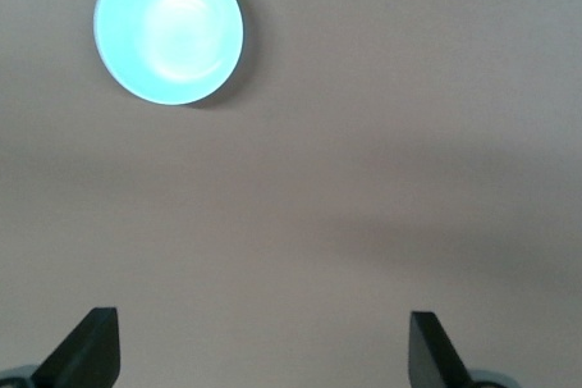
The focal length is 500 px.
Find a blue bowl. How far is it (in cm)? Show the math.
Pixel: (168, 27)
Endpoints: (94, 28), (243, 28)
Apparent size = 243 - 94 = 149 px
True size ~ 12.2 cm
Depth = focal length * true size / apparent size = 500 * 12.2 / 149 = 40.9 cm
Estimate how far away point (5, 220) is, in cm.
48.6
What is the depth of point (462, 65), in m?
0.44
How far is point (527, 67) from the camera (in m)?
0.44
